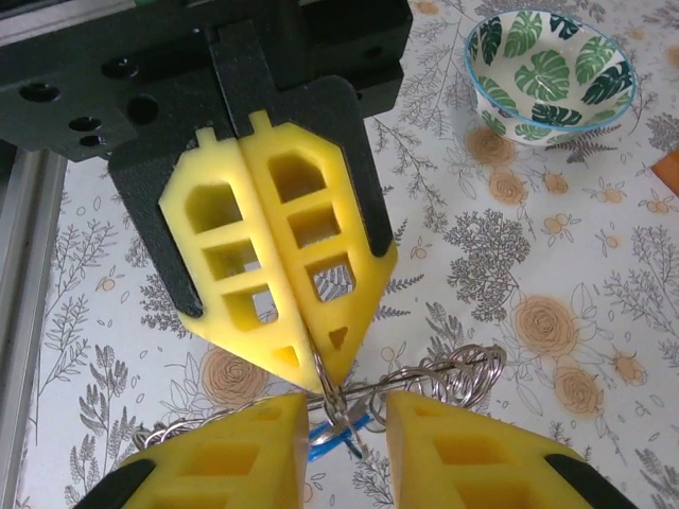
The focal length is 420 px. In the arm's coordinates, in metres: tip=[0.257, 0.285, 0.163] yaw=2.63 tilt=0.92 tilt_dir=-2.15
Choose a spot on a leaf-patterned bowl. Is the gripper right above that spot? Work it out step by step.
Leaf-patterned bowl: at (553, 80)
Where the gripper would land: (324, 444)
Offset right in the image: about 0.187 m
Offset up in the image: about 0.269 m
Image right, in the arm's axes = (cos(yaw), sin(yaw)) = (cos(2.63), sin(2.63)) = (-0.872, 0.490)
Image up, in the arm's axes = (-sin(yaw), cos(yaw)) = (-0.490, -0.872)
Move = offset right * image right + offset up * image up = 0.187 * (-0.872, 0.490) + 0.269 * (-0.490, -0.872) = (-0.295, -0.143) m
Goal = tip + move = (0.257, 0.285) + (-0.295, -0.143) = (-0.038, 0.142) m
Distance to move = sqrt((-0.295)^2 + (-0.143)^2) = 0.328 m
Lined up (within 0.02 m)? 0.328 >= 0.02, so no
